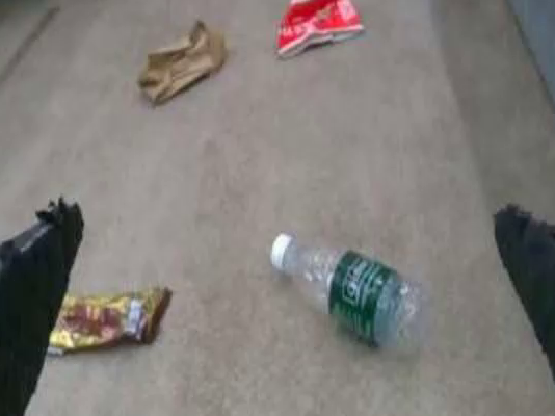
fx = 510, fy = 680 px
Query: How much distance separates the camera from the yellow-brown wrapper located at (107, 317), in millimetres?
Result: 625 millimetres.
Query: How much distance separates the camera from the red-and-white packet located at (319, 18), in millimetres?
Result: 972 millimetres.
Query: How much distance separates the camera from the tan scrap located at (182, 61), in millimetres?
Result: 955 millimetres.
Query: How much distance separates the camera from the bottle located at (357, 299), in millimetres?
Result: 510 millimetres.
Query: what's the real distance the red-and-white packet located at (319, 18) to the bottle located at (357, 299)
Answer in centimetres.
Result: 58.3 centimetres.
